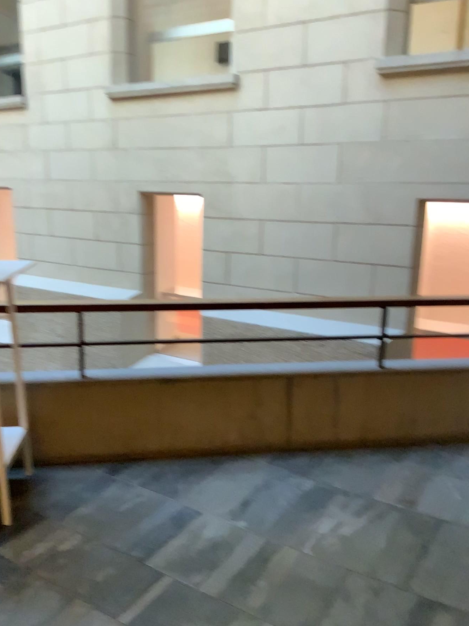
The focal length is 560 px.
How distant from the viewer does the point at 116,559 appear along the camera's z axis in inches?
94.8

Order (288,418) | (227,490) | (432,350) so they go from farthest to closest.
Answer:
(432,350)
(288,418)
(227,490)

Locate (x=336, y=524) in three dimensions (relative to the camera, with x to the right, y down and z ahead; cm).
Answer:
(49, 101, 270)

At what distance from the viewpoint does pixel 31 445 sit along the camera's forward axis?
320cm

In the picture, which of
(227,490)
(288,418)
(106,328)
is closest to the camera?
(227,490)

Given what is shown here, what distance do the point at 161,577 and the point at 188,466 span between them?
3.10 feet

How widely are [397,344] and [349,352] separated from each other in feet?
1.13

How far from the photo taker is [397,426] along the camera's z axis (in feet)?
11.8

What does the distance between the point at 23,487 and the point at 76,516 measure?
0.42m

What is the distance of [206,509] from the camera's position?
2788 millimetres

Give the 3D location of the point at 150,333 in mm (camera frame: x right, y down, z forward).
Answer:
(-488, 123, 3290)

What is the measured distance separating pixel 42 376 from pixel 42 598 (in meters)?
1.26

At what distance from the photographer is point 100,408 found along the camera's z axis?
10.6ft

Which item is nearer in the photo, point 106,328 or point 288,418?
point 106,328

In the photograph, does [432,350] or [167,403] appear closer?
[167,403]

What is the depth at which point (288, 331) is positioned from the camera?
3.44 meters

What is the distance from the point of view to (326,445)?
354 cm

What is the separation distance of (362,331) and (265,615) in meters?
1.88

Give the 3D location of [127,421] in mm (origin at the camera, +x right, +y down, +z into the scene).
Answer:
(-627, 634, 3287)

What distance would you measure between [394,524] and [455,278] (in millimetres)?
1713

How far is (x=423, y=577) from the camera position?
7.76 ft

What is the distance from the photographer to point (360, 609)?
7.10 feet
